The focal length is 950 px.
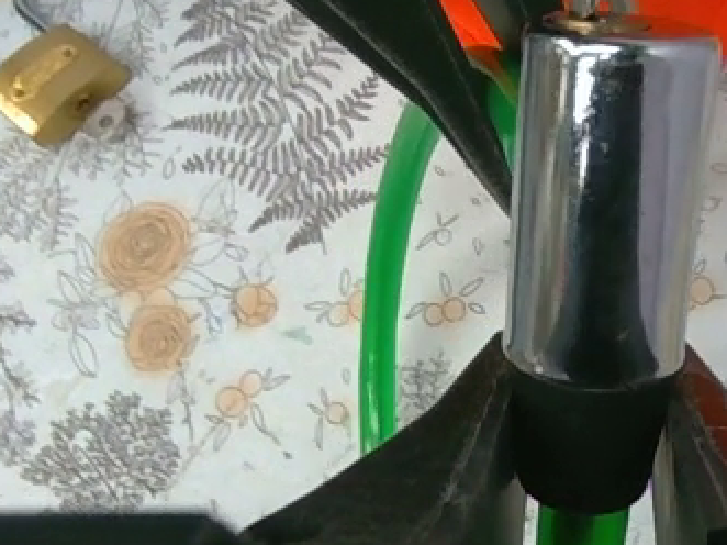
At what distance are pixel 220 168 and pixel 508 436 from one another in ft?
1.075

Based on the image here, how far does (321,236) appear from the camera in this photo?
40.2cm

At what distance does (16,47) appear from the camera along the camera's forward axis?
48.1 centimetres

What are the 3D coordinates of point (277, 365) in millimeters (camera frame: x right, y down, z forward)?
(-30, 36, 388)

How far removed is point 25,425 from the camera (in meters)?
0.410

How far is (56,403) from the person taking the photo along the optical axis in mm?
409

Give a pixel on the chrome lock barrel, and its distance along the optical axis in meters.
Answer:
(611, 187), 0.096 meters

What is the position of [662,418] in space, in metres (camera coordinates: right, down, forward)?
(0.036, 0.018, 0.112)

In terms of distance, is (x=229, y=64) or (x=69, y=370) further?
(x=229, y=64)

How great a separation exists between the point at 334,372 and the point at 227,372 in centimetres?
4.3

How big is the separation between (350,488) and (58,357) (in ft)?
1.137

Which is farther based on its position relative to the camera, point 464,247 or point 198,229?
point 198,229

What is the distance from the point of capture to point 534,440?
0.373 feet

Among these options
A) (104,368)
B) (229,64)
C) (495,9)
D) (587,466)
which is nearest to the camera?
(587,466)

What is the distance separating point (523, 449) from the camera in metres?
0.117

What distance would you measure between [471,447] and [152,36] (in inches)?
15.69

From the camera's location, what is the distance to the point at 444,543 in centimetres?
7.5

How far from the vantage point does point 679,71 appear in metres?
0.091
